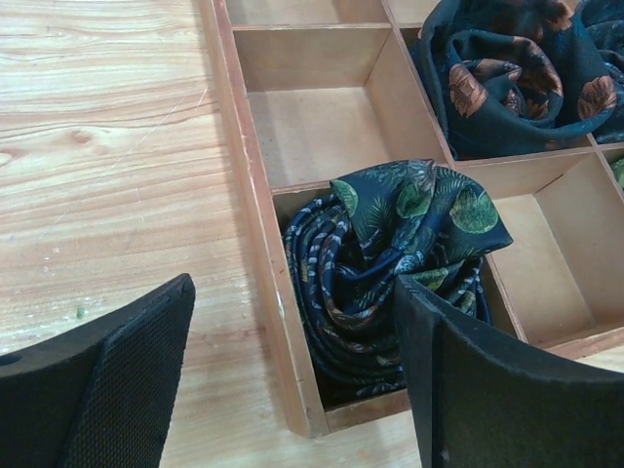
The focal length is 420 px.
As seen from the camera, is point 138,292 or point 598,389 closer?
point 598,389

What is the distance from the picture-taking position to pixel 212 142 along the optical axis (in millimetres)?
221

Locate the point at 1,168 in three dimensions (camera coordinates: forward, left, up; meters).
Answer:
(0.194, 0.146, 0.031)

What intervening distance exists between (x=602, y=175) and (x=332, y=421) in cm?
17.5

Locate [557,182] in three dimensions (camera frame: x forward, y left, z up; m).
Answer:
(0.227, -0.133, 0.028)

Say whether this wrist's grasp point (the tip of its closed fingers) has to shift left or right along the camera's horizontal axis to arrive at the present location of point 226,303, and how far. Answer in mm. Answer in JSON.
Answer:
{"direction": "left", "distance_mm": 33}

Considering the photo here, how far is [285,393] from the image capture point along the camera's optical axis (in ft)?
0.55

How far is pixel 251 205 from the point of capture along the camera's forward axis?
17.0 cm

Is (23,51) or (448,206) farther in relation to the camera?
(23,51)

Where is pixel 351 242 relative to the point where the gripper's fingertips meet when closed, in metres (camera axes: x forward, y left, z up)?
(0.003, -0.020, 0.016)

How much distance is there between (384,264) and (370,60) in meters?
0.14

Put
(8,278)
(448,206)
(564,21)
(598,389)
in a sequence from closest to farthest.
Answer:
1. (598,389)
2. (448,206)
3. (8,278)
4. (564,21)

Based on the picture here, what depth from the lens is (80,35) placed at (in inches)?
9.06

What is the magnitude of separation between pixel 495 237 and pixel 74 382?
0.14 meters

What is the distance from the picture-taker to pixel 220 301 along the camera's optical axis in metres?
0.19

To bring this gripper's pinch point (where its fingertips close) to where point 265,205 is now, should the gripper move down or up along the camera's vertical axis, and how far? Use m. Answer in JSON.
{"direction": "up", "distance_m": 0.030}

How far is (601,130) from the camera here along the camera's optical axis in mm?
205

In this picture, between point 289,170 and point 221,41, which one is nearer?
point 221,41

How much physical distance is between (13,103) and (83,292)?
0.352 feet

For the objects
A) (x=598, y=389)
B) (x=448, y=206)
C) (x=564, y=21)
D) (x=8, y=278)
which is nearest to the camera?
(x=598, y=389)

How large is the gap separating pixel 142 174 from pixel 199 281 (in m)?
0.06

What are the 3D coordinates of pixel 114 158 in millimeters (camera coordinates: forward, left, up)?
(207, 98, 38)

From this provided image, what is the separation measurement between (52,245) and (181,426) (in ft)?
0.32

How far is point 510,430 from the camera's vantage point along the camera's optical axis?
62mm

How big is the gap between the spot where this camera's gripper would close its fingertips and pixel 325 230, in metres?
0.02

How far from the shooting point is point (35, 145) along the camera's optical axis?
7.93 inches

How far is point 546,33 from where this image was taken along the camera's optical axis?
0.676 ft
